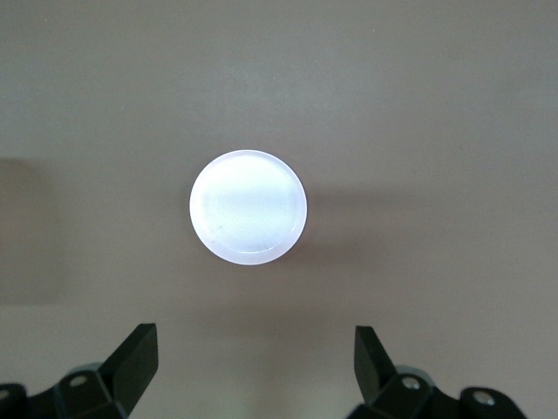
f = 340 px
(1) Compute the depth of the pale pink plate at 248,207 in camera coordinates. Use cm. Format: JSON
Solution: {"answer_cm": 54.5}
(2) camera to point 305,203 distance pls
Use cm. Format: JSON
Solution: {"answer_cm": 52.8}
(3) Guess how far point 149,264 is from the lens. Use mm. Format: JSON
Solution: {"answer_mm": 573}
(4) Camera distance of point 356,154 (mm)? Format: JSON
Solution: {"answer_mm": 527}
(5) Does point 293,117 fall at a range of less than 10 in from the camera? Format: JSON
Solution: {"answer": false}
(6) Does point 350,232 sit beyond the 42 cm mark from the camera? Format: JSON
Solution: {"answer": true}
